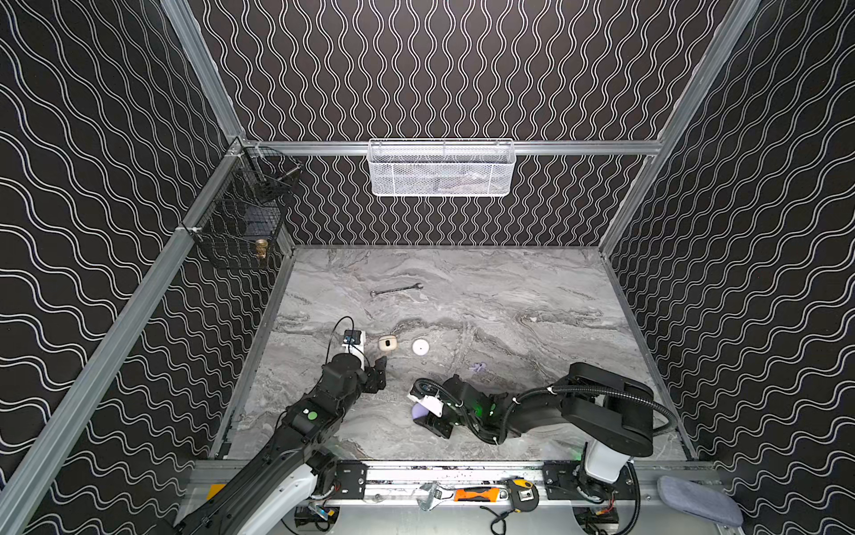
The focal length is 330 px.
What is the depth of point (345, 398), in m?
0.651
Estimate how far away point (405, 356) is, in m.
0.960
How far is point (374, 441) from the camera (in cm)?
82.1
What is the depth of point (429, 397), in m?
0.749
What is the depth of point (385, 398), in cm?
88.8
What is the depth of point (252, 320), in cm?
103.5
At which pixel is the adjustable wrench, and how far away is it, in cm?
(426, 495), 73.8 cm
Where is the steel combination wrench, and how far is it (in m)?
(416, 284), 1.118 m
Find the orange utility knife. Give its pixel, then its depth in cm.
(493, 494), 73.5 cm
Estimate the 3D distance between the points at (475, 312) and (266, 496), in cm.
71.4
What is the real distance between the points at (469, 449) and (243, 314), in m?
0.735
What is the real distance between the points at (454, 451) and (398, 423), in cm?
15.5
